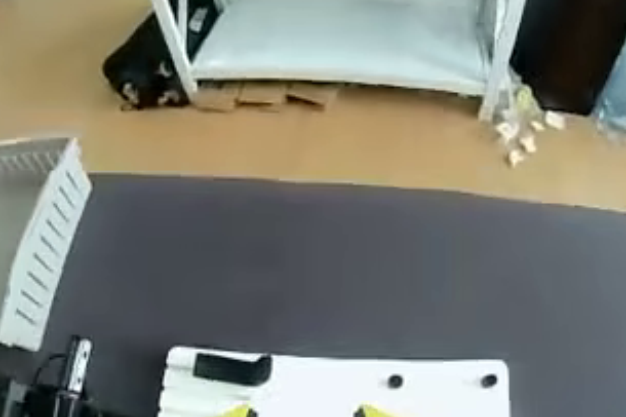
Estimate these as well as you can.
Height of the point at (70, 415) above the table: 6.8 inches
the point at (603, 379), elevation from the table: 0.0 inches
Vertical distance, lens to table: 14.2 inches
